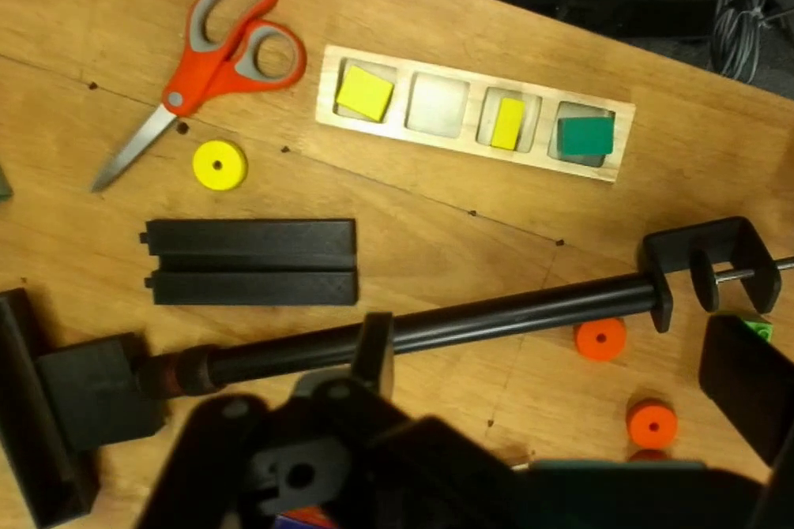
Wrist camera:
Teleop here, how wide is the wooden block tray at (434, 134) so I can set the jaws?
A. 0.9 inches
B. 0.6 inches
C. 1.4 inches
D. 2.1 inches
D
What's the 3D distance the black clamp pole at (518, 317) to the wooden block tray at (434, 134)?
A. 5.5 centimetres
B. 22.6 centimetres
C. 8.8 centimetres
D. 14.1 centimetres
D
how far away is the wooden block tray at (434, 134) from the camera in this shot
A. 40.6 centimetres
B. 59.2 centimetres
A
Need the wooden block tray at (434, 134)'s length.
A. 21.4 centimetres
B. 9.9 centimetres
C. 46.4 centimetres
A
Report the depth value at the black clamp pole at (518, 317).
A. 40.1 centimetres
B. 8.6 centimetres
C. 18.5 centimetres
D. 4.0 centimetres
A
